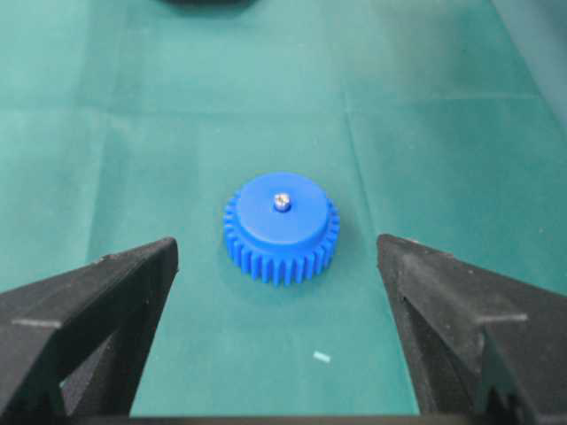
Operator: I need the depth offset of point <210, 21> relative to the hub at <283, 202>, please.
(1) 19.7cm
(2) 9.3cm
Robot: (1) 19.7cm
Operator: From where the camera stands, is the gear at <283, 227> or point <59, 140> closer?
(1) point <59, 140>
(2) the gear at <283, 227>
Robot: (2) the gear at <283, 227>
Operator: Which is more close to camera, point <42, 57> or point <314, 194>?
(1) point <314, 194>
(2) point <42, 57>
Robot: (1) point <314, 194>
Operator: Of point <262, 184> and point <164, 139>, which is a longer way from the camera?
(1) point <262, 184>
(2) point <164, 139>
Robot: (2) point <164, 139>
Operator: Report the depth value at point <556, 236>.
(1) 47.5cm
(2) 16.0cm
(3) 27.5cm
Robot: (1) 47.5cm
Operator: Next, the distance between the hub at <283, 202> and point <262, 184>.
(1) 0.8cm
(2) 0.5cm
(3) 1.5cm
(4) 2.6cm
Robot: (4) 2.6cm
